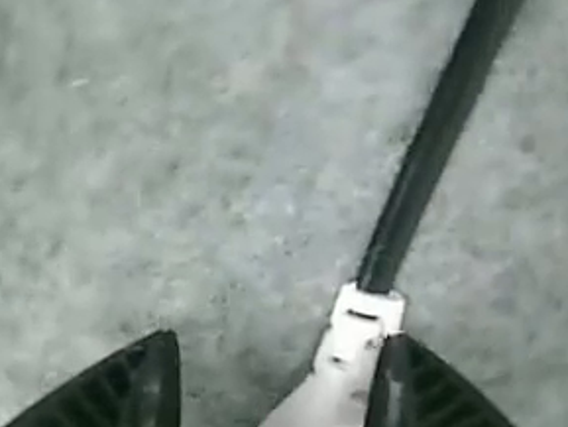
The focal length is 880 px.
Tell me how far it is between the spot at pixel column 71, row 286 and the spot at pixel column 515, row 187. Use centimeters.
6.2 centimeters

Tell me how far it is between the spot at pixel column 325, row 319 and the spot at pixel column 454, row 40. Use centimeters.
4.2 centimeters

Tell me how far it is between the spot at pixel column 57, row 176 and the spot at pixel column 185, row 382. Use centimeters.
3.6 centimeters

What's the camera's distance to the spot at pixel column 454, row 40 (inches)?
4.4 inches

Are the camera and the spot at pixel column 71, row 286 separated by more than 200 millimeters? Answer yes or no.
no

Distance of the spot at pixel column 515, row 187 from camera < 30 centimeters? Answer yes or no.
yes

